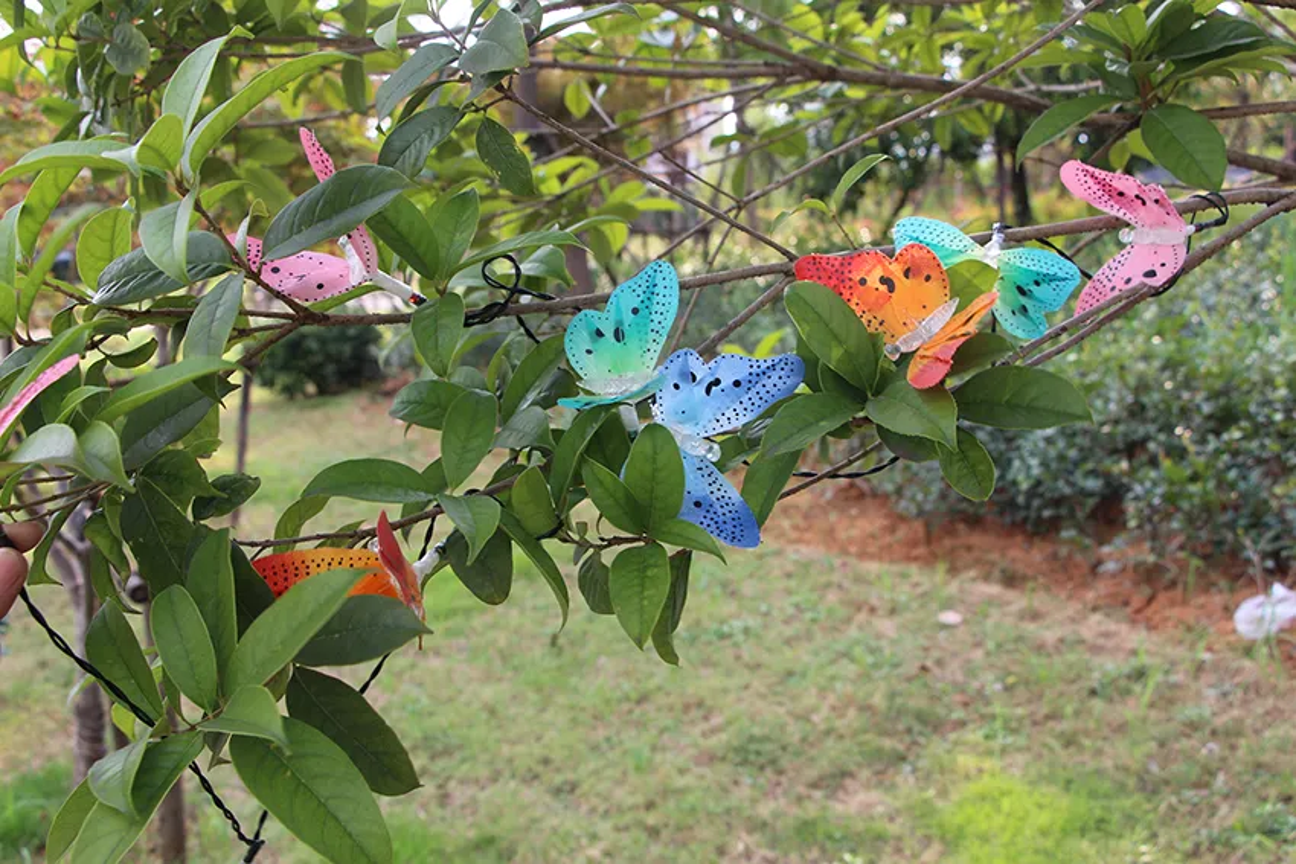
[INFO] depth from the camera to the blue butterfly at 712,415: 82 centimeters
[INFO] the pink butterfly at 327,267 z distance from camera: 89 centimeters
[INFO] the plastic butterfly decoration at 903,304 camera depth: 81 centimeters
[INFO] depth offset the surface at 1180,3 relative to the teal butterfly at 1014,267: 17 centimeters
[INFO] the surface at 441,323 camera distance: 85 centimeters
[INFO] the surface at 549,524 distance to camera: 82 centimeters
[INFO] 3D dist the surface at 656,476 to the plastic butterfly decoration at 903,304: 17 centimeters
